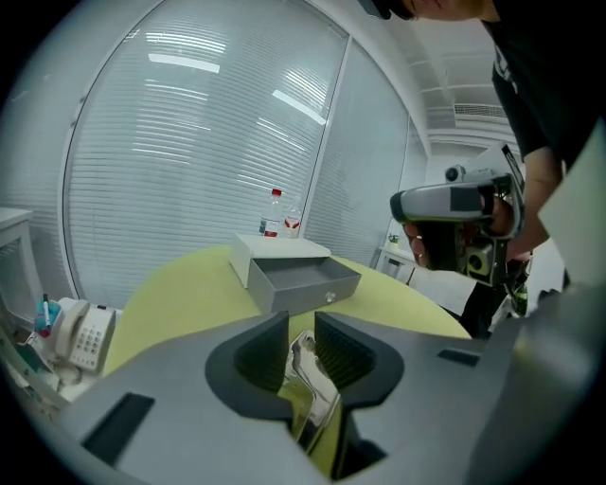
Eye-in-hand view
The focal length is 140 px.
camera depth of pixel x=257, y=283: 0.23 m.
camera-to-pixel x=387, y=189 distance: 1.16 m.
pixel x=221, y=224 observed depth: 0.54 m.
